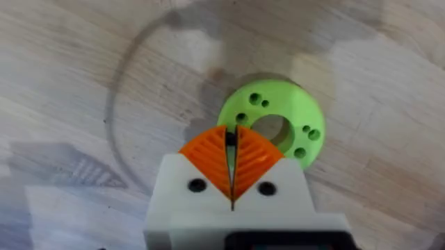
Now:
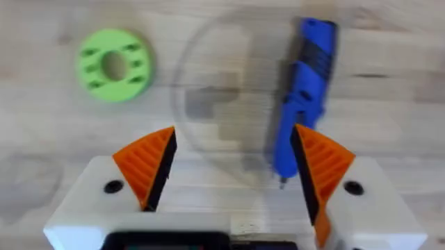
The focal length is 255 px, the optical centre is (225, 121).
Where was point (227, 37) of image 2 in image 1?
[427, 156]
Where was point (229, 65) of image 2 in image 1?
[409, 188]
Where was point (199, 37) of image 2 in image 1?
[396, 142]
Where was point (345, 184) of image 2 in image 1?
on the gripper
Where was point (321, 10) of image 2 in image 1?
out of view
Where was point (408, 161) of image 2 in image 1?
out of view
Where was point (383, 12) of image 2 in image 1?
out of view
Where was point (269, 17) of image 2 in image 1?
out of view
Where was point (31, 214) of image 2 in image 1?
out of view
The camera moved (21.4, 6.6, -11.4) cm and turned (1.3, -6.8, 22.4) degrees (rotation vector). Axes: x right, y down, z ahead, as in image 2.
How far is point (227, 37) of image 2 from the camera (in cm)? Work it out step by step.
Same point in image 1: (427, 156)
Lens distortion: small
Corrected for the turn = (427, 156) rotated by (-1.3, 6.8, -22.4) degrees = (480, 71)
Parallax in x = 480 - 227 = 253 px
Pixels from centre = 480 - 225 = 255 px
Depth = (focal length × move right - pixels from centre × move ahead) / parallax = (255 × 21.4 - 255 × (-11.4)) / 253 = (5457 - (-2907)) / 253 = 8364 / 253 = 33.1 cm
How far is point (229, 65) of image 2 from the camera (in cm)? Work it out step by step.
Same point in image 1: (409, 188)
Lens distortion: small
Corrected for the turn = (409, 188) rotated by (-1.3, 6.8, -22.4) degrees = (475, 112)
Parallax in x = 475 - 229 = 246 px
Pixels from centre = 475 - 225 = 250 px
Depth = (focal length × move right - pixels from centre × move ahead) / parallax = (255 × 21.4 - 250 × (-11.4)) / 246 = (5457 - (-2850)) / 246 = 8307 / 246 = 33.8 cm
